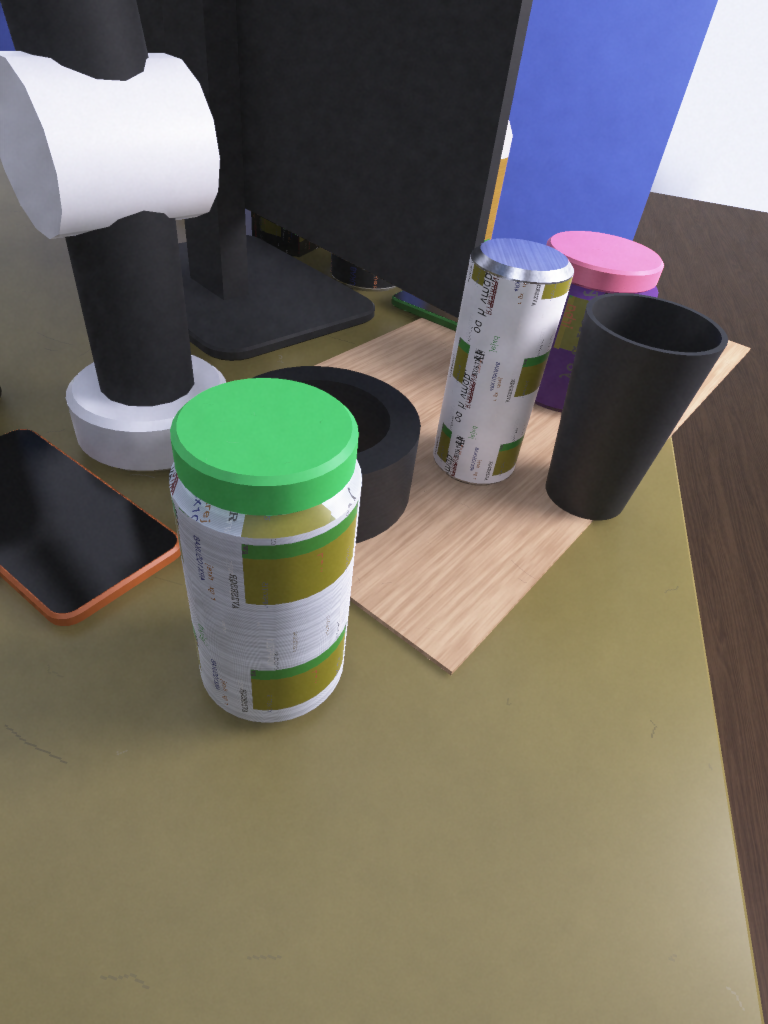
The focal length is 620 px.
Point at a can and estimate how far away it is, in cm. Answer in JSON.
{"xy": [499, 356], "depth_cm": 32.4}
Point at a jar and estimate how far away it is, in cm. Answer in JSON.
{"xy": [267, 540], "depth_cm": 18.3}
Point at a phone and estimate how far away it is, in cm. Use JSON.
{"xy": [71, 532], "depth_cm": 31.5}
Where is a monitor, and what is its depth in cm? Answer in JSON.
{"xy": [339, 153], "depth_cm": 40.1}
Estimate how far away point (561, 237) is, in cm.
42.9
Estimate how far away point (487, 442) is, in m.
0.360
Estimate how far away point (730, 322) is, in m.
2.677
